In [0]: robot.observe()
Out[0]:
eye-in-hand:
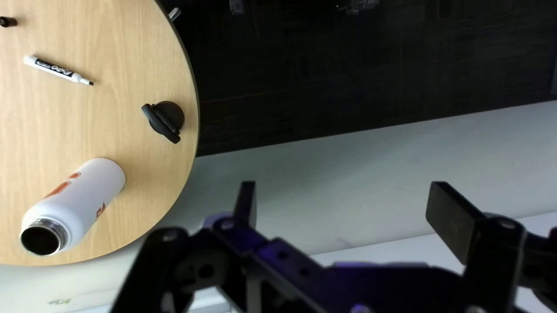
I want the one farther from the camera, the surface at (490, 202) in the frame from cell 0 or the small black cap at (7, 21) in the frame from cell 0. The surface at (490, 202) in the frame from cell 0.
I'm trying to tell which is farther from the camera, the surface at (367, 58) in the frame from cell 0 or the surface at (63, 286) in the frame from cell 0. The surface at (367, 58) in the frame from cell 0.
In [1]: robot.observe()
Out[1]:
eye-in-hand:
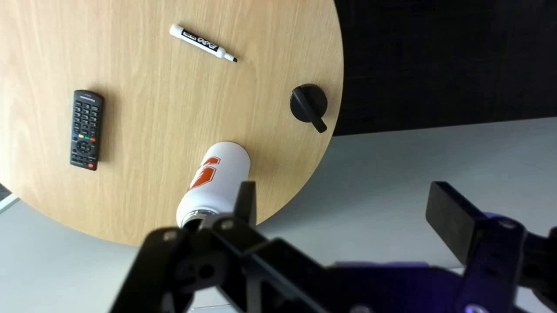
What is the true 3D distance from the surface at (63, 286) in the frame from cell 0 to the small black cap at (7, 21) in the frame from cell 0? 555 mm.
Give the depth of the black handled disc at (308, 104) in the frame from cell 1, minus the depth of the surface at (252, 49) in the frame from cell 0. -827 mm.
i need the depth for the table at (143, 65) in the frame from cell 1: 570 mm.
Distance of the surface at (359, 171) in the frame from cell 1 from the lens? 1018 mm.
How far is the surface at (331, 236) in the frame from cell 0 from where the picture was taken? 753 mm.
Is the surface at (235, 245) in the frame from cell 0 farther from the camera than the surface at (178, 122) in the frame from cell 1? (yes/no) No.
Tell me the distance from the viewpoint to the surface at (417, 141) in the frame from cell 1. 1179 mm.
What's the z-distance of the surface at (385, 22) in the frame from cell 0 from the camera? 1414 mm.
